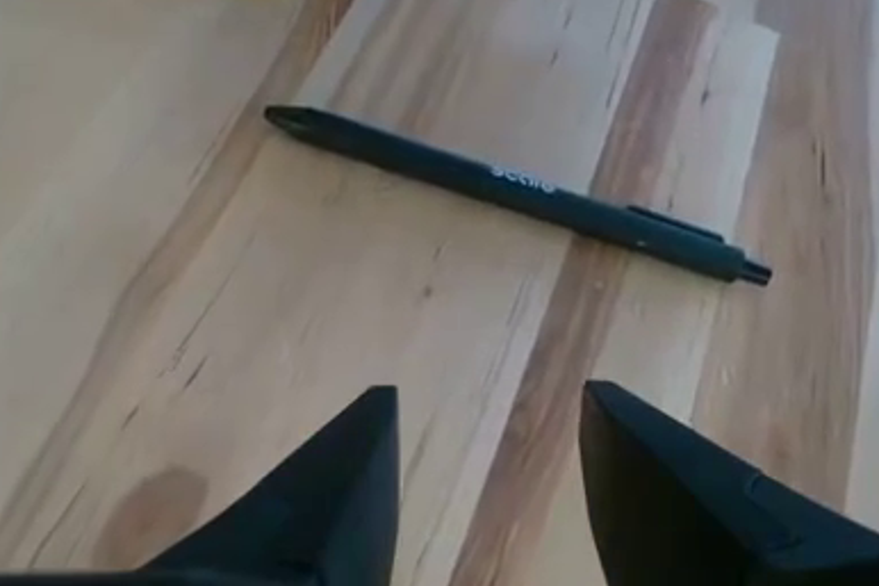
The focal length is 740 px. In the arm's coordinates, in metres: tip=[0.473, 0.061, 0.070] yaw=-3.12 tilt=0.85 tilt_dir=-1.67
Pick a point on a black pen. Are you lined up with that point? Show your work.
Black pen: at (518, 194)
Spot straight below the gripper: (419, 510)
Gap right in the picture ≈ 0.026 m
Gap up in the picture ≈ 0.082 m
Picture right, in the arm's axes = (cos(yaw), sin(yaw)) = (cos(-3.12), sin(-3.12)) = (-1.000, -0.022)
Picture up, in the arm's axes = (-sin(yaw), cos(yaw)) = (0.022, -1.000)
Move = gap right × picture right + gap up × picture up = 0.026 × (-1.000, -0.022) + 0.082 × (0.022, -1.000) = (-0.024, -0.083) m
New position = tip + move = (0.473, 0.061) + (-0.024, -0.083) = (0.449, -0.022) m
Distance to move = √((-0.024)² + (-0.083)²) = 0.086 m
Lined up (within 0.02 m)? 0.086 ≥ 0.02, so no
